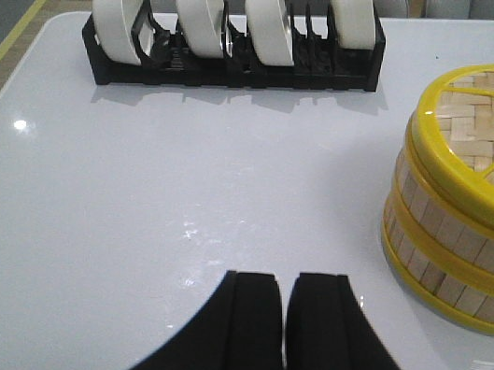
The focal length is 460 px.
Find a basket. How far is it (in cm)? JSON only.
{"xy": [483, 223], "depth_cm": 33.8}
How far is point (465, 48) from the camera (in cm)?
75.8
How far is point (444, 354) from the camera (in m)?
0.40
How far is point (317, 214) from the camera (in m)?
0.50
